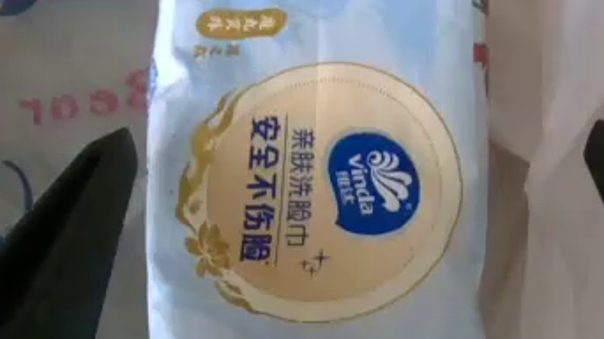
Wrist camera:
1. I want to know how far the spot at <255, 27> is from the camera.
It's 4.6 in away.
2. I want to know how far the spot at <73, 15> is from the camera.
It's 9.1 in away.
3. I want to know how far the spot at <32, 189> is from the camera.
It's 8.4 in away.
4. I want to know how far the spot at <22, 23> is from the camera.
It's 8.9 in away.
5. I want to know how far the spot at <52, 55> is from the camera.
It's 8.9 in away.
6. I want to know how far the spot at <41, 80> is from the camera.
It's 8.8 in away.
